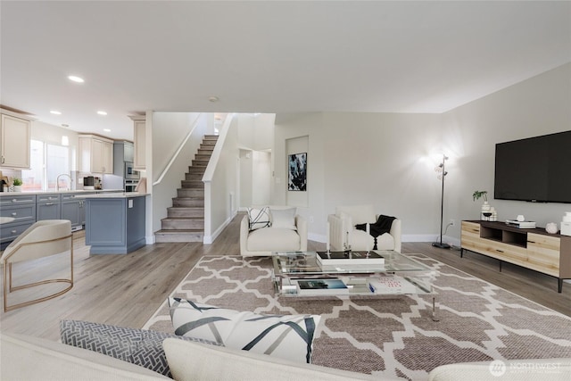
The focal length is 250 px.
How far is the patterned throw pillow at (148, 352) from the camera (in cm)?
61.8
